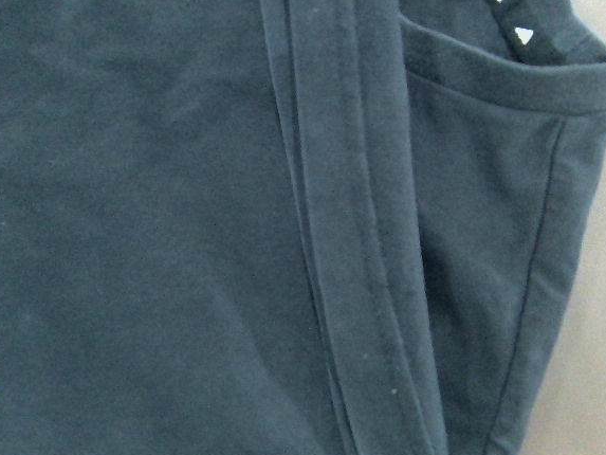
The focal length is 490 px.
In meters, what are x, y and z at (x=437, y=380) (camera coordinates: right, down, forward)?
(0.042, 0.048, 0.153)

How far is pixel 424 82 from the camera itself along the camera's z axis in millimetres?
171

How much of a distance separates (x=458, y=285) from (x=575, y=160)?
0.058 metres

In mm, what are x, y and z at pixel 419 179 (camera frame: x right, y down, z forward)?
(40, -16, 167)

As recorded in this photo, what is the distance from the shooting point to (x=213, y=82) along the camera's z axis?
171mm

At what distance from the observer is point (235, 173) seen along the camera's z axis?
16.9 centimetres

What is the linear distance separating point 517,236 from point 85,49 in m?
0.164

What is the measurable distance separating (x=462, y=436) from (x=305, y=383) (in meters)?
0.053

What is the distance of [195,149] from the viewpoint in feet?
0.556

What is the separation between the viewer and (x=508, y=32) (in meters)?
0.173

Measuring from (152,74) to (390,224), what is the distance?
3.88 inches

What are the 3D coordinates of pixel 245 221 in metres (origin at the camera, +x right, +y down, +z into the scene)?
(-0.020, -0.002, 0.167)

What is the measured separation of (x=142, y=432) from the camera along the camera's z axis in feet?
0.510

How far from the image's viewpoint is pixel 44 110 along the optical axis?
17.1cm

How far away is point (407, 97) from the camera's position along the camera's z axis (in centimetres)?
17.1

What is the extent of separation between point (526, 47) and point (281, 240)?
0.108 m

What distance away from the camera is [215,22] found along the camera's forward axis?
17.4 centimetres
